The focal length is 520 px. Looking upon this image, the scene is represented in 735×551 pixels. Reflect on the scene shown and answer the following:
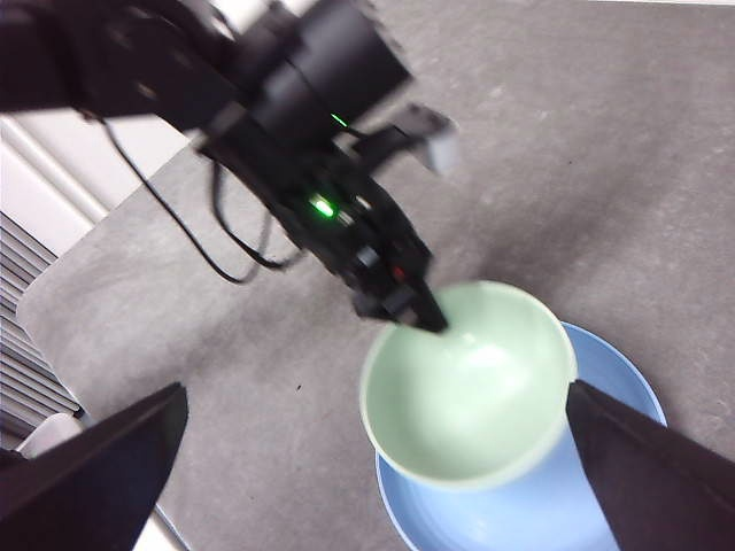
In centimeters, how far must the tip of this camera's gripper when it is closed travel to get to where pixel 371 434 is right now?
20.6

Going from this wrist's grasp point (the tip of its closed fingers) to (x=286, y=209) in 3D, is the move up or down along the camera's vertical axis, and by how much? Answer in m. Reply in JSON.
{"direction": "up", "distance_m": 0.066}

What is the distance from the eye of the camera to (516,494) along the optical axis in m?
0.362

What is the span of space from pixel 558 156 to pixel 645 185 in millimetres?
95

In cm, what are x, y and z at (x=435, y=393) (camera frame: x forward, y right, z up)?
(34.6, 4.0, -8.0)

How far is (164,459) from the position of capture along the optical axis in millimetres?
111

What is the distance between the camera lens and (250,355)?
522 millimetres

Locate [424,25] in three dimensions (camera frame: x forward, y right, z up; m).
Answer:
(0.818, 0.075, 0.390)

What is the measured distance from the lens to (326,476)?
0.418m

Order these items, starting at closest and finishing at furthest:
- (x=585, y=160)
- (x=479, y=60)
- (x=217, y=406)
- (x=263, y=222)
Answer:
(x=217, y=406) < (x=585, y=160) < (x=263, y=222) < (x=479, y=60)

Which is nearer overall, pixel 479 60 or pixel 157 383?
pixel 157 383

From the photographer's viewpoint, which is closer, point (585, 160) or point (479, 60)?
point (585, 160)

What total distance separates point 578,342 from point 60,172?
138.1 centimetres

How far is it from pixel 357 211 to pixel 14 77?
17.0cm

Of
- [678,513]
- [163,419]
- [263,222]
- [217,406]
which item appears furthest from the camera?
[263,222]

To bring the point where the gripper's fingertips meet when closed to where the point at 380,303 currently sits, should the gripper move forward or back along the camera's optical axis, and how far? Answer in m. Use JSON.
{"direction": "forward", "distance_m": 0.193}

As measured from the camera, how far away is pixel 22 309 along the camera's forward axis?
2.312 feet

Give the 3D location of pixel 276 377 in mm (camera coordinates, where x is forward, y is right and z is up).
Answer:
(494, -96, -99)

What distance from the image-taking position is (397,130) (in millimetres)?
303

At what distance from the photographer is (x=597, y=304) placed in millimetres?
431

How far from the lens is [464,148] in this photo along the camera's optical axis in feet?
1.994

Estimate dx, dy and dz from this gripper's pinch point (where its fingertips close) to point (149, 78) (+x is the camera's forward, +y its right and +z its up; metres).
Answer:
(0.118, -0.106, 0.120)

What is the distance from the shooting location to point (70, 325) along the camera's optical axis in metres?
0.649

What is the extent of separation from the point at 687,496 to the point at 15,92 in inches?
11.11

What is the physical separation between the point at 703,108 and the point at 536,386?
0.388 meters

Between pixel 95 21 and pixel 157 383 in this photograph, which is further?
pixel 157 383

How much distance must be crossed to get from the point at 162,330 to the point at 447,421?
1.270ft
